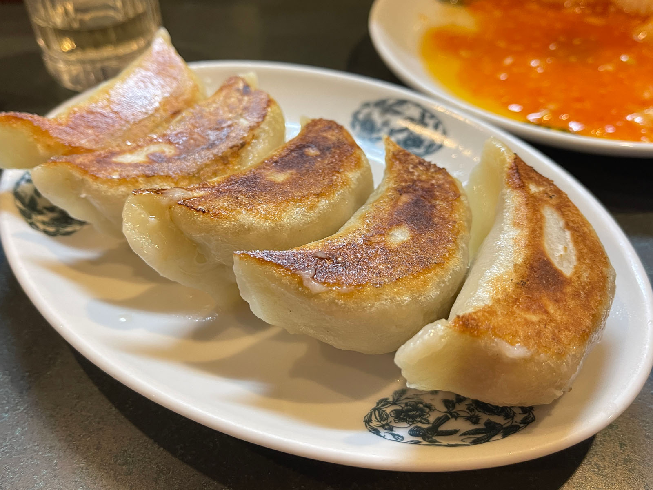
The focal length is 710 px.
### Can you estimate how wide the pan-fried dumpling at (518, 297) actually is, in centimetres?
About 4.8 centimeters.

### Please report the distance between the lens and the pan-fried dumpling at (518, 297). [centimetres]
About 23.9 centimeters.

